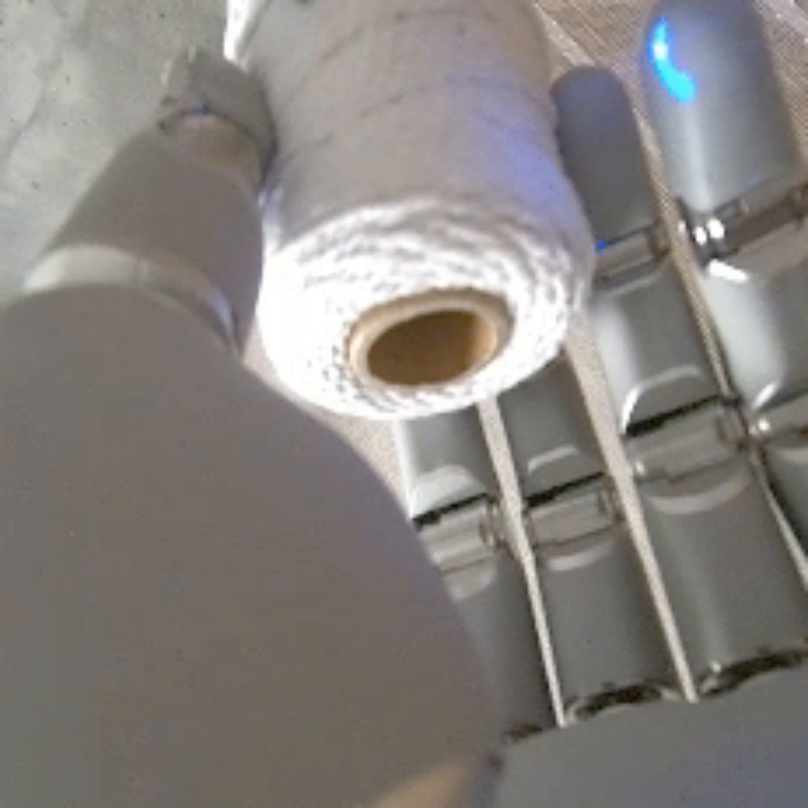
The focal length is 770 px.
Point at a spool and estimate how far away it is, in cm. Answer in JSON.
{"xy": [424, 194], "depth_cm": 10.0}
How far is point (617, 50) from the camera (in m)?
0.599
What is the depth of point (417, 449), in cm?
14.3
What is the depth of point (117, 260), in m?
0.081
